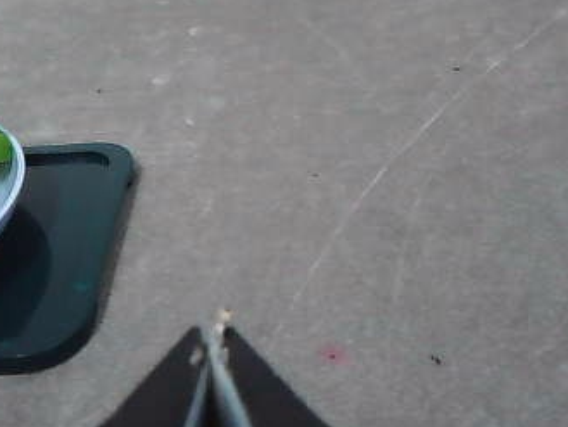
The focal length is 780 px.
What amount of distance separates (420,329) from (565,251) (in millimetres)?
79

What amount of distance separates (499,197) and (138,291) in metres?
0.174

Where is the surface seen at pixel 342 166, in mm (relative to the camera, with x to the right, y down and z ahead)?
(30, -24, 405)

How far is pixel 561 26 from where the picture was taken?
1.769 feet

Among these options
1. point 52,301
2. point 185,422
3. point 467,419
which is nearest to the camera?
point 185,422

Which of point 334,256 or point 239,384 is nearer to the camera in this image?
point 239,384

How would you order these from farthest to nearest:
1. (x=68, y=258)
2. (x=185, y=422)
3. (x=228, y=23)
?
1. (x=228, y=23)
2. (x=68, y=258)
3. (x=185, y=422)

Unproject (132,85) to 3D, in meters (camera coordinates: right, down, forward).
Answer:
(-0.099, -0.084, 0.500)

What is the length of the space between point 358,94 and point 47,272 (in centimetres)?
22.5

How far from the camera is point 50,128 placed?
1.489 feet

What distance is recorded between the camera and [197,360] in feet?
0.369

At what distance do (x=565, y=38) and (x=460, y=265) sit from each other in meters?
0.254

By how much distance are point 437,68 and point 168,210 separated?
212mm

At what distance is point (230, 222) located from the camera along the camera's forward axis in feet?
1.210

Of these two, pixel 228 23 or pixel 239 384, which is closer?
pixel 239 384

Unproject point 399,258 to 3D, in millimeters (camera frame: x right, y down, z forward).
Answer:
(49, 19, 341)

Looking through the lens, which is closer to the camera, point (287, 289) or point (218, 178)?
point (287, 289)

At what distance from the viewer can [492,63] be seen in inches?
19.68

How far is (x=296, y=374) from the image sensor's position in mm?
287

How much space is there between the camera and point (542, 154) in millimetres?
405

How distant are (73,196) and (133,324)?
100 millimetres

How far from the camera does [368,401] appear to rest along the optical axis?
276 millimetres

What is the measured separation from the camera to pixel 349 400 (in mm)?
277
